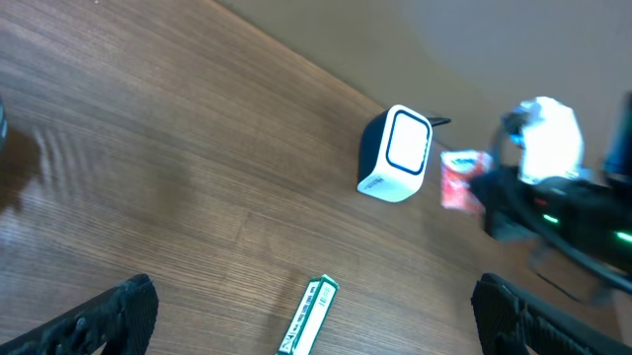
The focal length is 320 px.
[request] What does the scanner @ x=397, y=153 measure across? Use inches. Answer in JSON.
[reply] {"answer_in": 4.2}
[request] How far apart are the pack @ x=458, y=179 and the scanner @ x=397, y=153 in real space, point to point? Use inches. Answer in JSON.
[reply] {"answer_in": 3.6}
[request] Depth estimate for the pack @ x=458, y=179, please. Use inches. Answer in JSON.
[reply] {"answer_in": 15.7}
